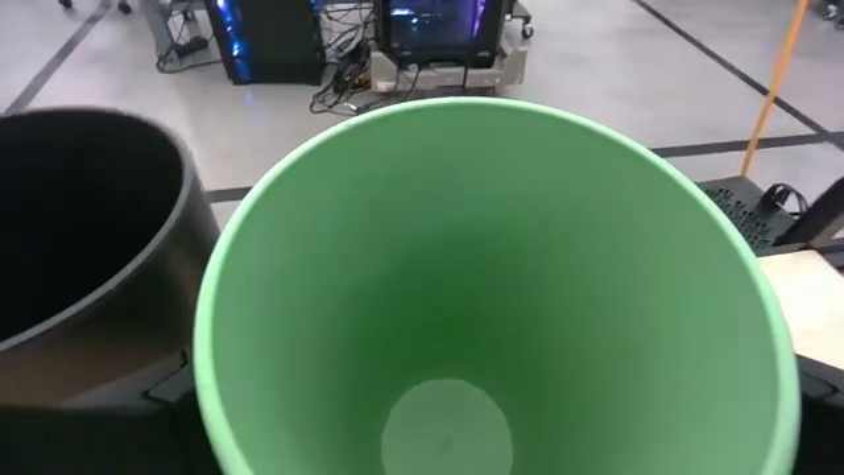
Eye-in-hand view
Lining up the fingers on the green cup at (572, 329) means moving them 29 mm right and 5 mm down.
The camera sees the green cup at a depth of 112 mm.
